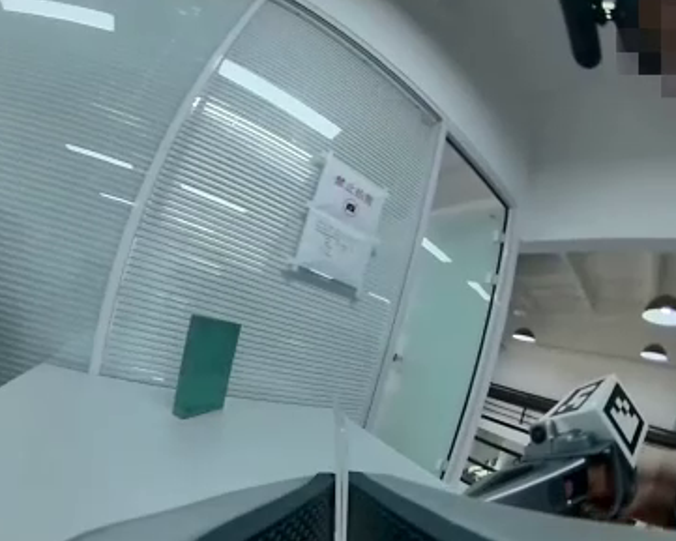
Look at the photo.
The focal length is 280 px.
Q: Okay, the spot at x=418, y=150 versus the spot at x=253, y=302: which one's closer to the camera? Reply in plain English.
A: the spot at x=253, y=302
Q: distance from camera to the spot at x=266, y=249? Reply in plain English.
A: 996 millimeters, roughly.
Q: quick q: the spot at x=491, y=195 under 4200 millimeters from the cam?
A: yes
